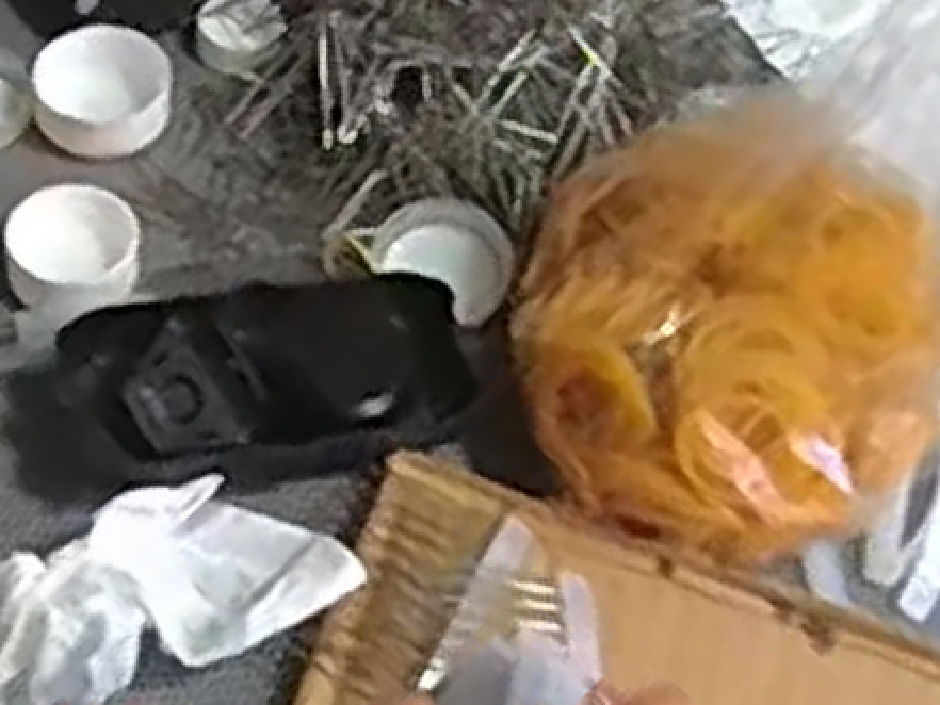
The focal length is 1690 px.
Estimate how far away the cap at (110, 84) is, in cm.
54.4
